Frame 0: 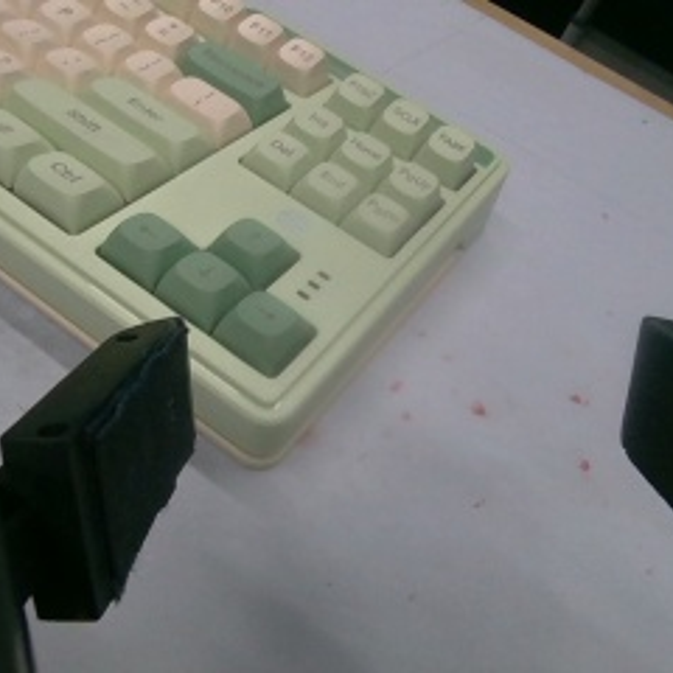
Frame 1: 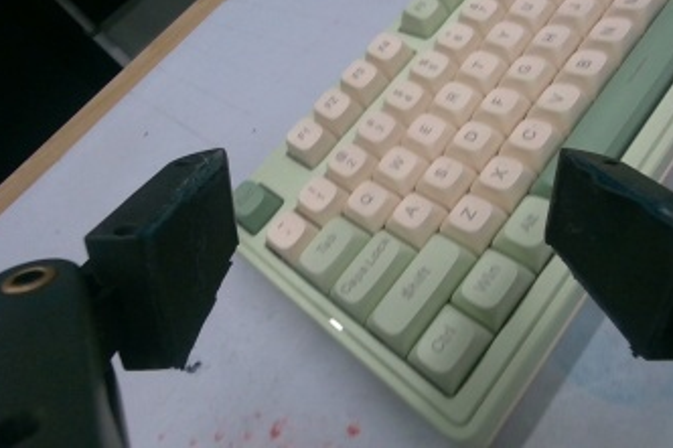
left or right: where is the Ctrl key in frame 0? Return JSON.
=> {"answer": "left"}
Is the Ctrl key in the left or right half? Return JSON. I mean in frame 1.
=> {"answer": "right"}
